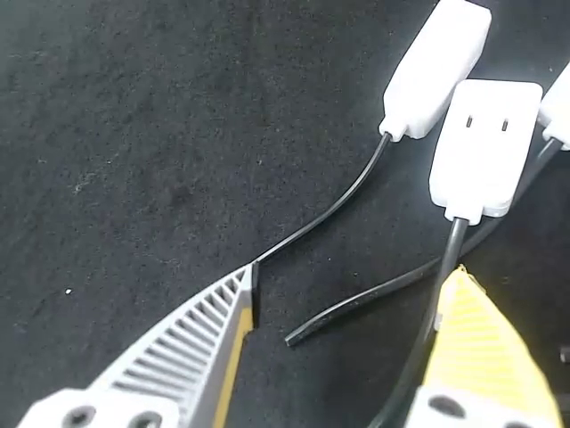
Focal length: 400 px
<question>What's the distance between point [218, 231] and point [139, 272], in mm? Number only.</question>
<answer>39</answer>
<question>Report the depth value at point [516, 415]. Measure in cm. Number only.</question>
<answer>7.1</answer>
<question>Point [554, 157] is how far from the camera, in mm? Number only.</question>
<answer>161</answer>
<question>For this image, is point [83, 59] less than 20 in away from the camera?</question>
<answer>yes</answer>
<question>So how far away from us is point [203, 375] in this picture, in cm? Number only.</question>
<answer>8.6</answer>
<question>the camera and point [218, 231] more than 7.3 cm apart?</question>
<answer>yes</answer>
